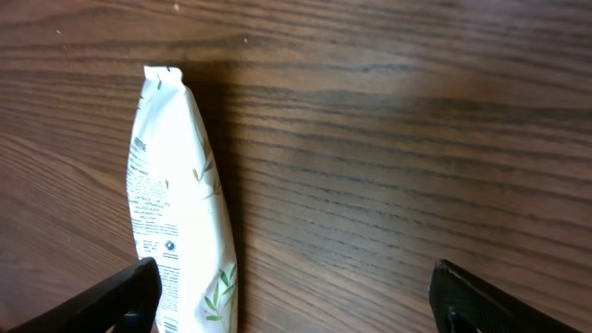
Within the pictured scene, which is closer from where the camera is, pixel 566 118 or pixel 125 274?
pixel 125 274

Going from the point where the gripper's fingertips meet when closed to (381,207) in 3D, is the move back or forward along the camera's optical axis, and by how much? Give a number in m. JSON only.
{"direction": "forward", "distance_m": 0.061}

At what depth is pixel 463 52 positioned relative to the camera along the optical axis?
0.120m

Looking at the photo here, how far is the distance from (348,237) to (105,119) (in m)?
0.184

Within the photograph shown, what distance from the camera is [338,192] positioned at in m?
0.162

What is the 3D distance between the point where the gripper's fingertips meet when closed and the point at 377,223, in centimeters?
7.9

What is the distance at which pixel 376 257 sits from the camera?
0.549 feet

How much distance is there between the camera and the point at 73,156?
0.239m

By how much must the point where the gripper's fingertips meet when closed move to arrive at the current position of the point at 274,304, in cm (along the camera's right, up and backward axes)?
(-1.3, -6.3, -11.6)

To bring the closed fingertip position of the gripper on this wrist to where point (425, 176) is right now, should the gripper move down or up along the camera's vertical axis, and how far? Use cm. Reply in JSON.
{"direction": "up", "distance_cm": 3.0}

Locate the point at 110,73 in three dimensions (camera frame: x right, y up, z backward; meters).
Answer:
(-0.119, 0.060, -0.194)

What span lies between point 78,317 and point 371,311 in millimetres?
161

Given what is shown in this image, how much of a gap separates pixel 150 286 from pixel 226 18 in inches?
5.03

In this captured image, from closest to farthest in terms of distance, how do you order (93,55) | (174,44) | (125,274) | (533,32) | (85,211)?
(125,274)
(533,32)
(174,44)
(93,55)
(85,211)

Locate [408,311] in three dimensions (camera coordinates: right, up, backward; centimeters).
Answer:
(6.6, -8.4, -17.1)

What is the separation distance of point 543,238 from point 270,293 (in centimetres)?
15.9

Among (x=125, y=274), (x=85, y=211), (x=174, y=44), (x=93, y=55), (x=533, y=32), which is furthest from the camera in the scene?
(x=85, y=211)

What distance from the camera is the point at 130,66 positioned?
18.6cm

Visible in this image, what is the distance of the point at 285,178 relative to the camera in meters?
0.172

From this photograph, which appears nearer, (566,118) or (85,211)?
(566,118)

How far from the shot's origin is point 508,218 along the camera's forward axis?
0.442 feet

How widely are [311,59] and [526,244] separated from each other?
131 mm

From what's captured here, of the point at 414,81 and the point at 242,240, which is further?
the point at 242,240

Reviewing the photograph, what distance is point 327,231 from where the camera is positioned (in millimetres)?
173

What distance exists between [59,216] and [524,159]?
35.6 centimetres

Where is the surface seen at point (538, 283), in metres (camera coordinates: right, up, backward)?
(0.115, -0.056, -0.140)

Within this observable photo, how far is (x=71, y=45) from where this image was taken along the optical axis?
19.9 centimetres
